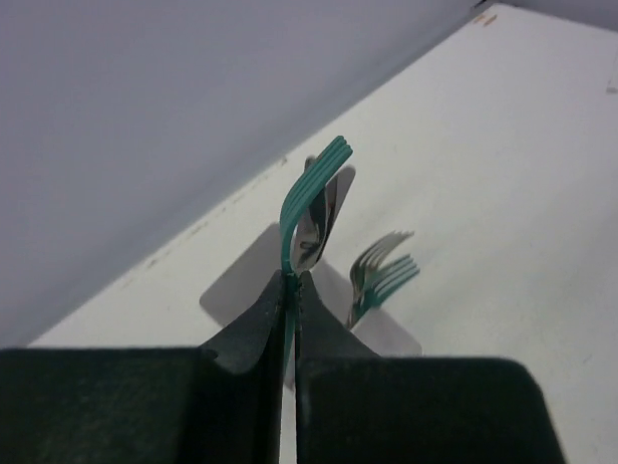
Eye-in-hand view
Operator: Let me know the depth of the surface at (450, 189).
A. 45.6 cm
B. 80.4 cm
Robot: A
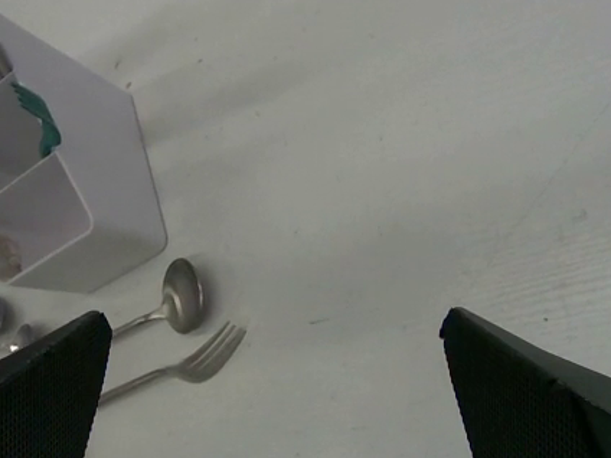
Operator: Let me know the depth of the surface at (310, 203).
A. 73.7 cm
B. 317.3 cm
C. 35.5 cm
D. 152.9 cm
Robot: C
